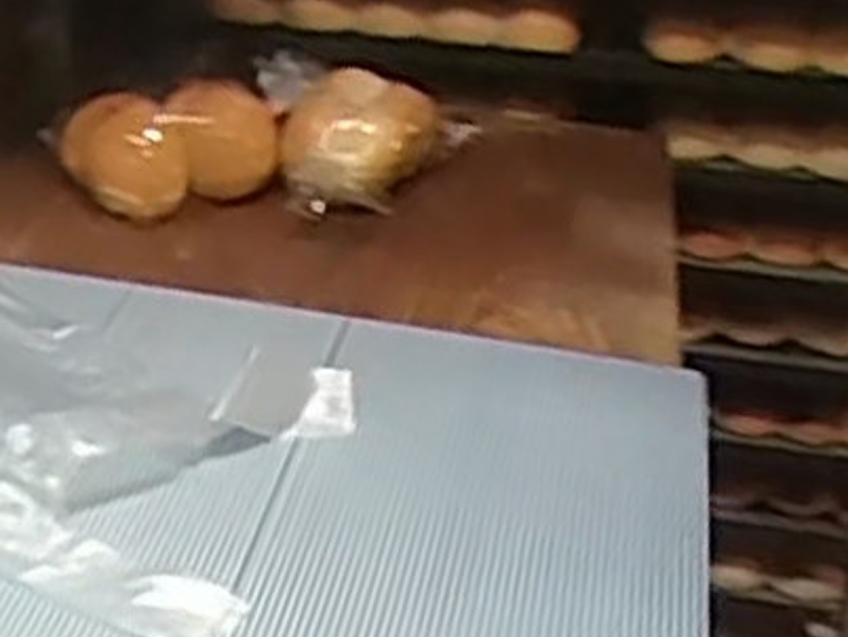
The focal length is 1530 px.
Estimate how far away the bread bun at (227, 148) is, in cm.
128.0
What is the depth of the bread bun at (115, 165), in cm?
127.6
